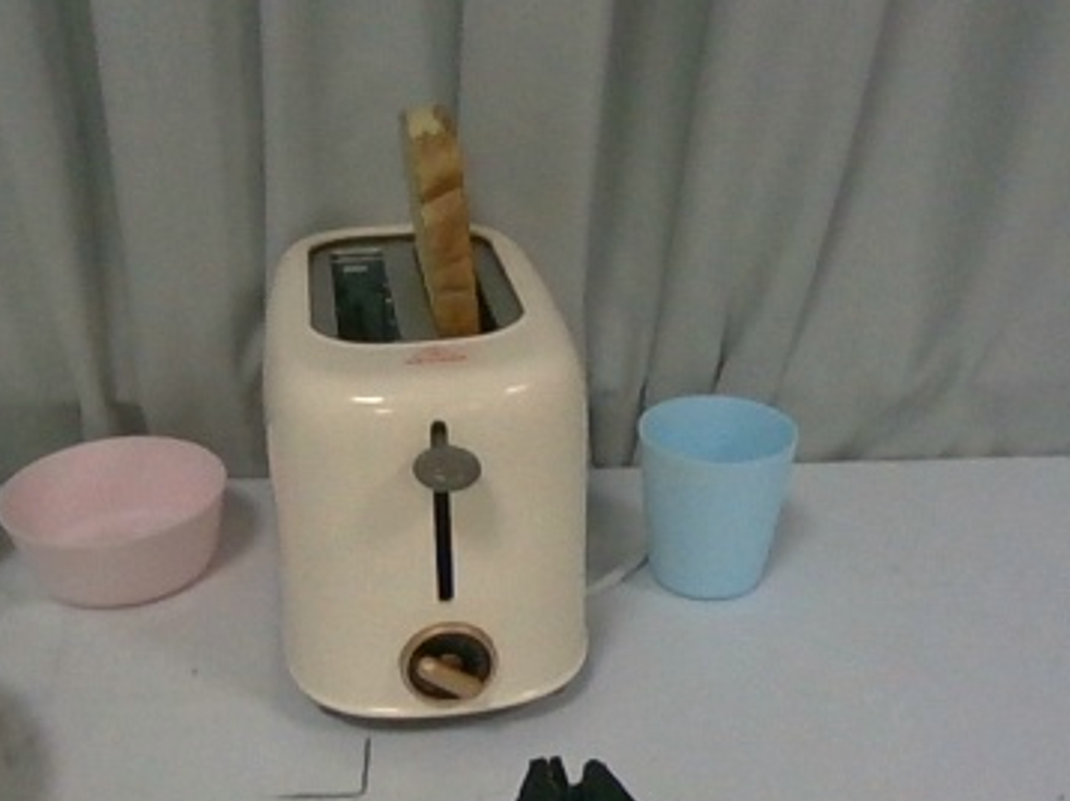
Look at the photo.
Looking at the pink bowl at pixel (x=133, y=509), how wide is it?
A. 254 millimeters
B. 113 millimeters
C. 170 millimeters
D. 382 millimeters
B
